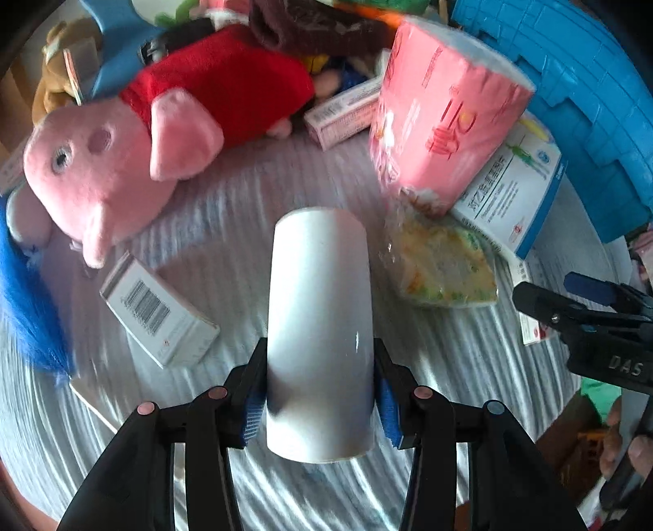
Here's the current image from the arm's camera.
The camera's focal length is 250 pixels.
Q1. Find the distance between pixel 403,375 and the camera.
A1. ~0.09 m

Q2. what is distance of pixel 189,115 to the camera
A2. ~0.09 m

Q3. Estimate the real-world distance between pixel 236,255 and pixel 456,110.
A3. ~0.13 m

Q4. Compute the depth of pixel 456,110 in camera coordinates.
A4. ~0.07 m

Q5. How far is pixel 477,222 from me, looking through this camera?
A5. ~0.15 m

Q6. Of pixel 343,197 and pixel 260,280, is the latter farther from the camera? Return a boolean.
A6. false

